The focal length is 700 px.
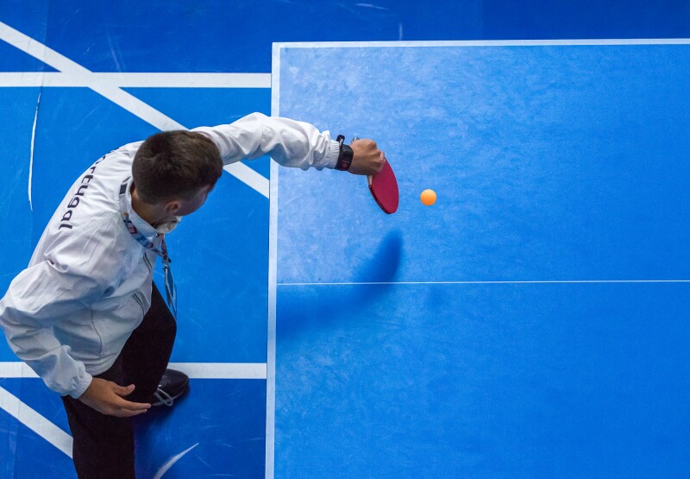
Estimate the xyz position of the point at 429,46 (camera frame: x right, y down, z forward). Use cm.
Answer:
(65, -149, 542)

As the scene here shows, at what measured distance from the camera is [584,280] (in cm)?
468

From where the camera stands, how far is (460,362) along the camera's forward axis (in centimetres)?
451

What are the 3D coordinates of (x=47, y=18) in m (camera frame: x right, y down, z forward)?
(-2.45, -1.82, 5.77)

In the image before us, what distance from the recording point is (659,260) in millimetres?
4719

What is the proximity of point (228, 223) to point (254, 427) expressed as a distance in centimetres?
147

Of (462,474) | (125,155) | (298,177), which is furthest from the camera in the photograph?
(298,177)

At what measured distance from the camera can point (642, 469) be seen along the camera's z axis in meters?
4.26

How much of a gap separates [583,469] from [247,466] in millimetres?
2098

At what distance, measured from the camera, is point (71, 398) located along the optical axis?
385 cm

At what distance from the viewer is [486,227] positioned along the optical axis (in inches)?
190

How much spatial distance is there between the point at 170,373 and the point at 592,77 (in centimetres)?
370

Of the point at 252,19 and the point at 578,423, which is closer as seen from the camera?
the point at 578,423

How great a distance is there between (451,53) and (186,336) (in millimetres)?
2889

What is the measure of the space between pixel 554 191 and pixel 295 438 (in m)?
2.42

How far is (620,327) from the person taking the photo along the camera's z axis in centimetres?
457

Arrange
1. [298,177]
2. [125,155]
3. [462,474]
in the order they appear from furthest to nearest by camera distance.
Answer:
[298,177]
[462,474]
[125,155]

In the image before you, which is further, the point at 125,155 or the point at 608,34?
the point at 608,34

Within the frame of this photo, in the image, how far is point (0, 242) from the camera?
5145 mm

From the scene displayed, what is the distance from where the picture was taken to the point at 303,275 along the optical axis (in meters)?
4.79

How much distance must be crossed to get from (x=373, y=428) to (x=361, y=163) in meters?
1.65

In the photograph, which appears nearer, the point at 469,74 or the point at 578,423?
the point at 578,423

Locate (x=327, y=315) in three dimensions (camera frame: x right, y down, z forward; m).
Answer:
(-0.12, 0.51, 4.67)
